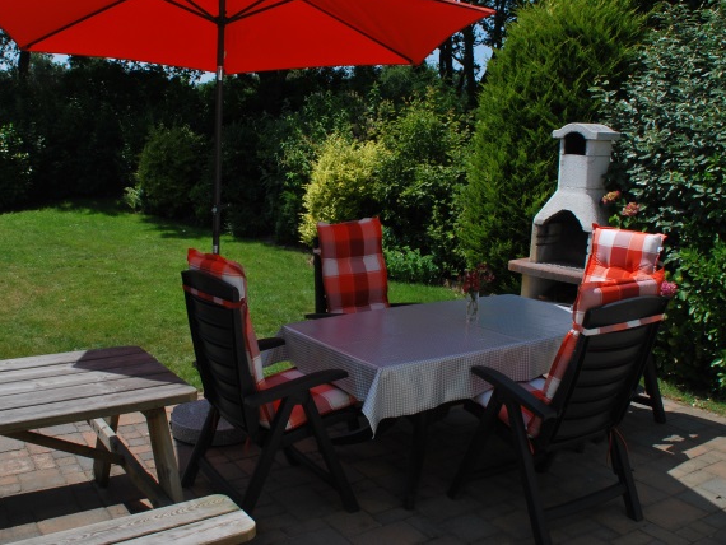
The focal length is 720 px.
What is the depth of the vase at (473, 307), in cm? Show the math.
Opposite edges: (472, 290), (472, 324)
Real size: about 18.6 cm
Size in pixels = 324 - 290 = 34 px
Depth = focal length * real size / size in pixels = 720 * 18.6 / 34 = 393.9 cm
